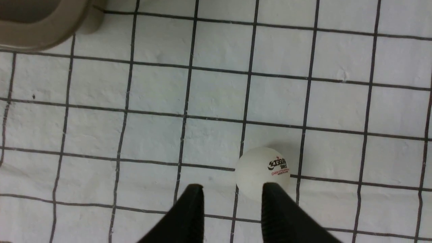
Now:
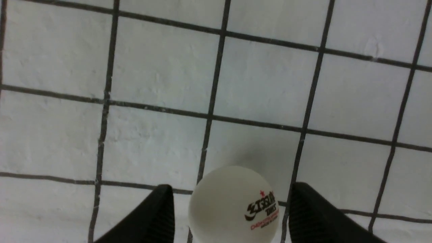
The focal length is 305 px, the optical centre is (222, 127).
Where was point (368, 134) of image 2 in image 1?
[346, 128]
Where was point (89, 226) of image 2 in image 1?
[174, 192]
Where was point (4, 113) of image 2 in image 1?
[129, 125]
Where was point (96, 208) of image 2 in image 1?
[178, 181]
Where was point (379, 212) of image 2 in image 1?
[363, 181]
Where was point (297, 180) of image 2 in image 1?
[303, 160]
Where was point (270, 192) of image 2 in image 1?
[283, 158]
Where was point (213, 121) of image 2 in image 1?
[246, 124]
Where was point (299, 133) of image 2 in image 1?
[301, 129]
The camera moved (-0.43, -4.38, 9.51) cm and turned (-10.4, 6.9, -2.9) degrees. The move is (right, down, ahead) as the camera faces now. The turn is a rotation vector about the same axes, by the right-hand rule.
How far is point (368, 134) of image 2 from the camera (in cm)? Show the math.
Same point in image 1: (346, 128)
Lens distortion: small
With the camera's turn undone = (346, 128) rotated by (10.4, -6.9, 2.9) degrees = (308, 78)
Shift in x = 308 − 368 = -60 px
Pixels from centre = 308 − 222 = 86 px
Depth = (focal length × move right − pixels from centre × move ahead) / shift = (305 × (-0.43) − 86 × 9.51) / (-60) = (-131.15 − 817.86) / (-60) = -949.01 / (-60) = 15.8 cm
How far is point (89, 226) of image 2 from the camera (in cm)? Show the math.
Same point in image 1: (174, 192)
Lens distortion: small
With the camera's turn undone = (174, 192) rotated by (10.4, -6.9, 2.9) degrees = (135, 133)
Shift in y = 133 − 226 = -93 px
Pixels from centre = 133 − 127 = 6 px
Depth = (focal length × move down − pixels from centre × move ahead) / shift = (305 × (-4.38) − 6 × 9.51) / (-93) = (-1335.9 − 57.06) / (-93) = -1392.96 / (-93) = 15.0 cm
